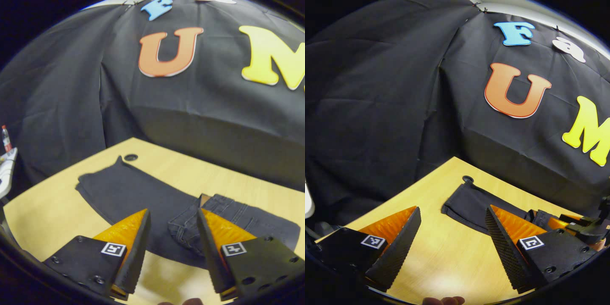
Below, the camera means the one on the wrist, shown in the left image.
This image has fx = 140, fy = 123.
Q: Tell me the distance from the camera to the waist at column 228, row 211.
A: ~0.248 meters
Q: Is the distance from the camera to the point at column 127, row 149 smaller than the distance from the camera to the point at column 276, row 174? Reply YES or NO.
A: NO
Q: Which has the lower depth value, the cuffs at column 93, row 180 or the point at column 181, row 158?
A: The cuffs at column 93, row 180
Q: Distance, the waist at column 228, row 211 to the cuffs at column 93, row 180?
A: ~0.411 meters
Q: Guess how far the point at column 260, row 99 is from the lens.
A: ~0.281 meters
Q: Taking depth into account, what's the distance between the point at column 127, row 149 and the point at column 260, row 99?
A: ~0.570 meters
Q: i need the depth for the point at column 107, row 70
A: ~0.515 meters
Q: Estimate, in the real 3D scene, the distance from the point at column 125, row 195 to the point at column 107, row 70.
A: ~0.617 meters
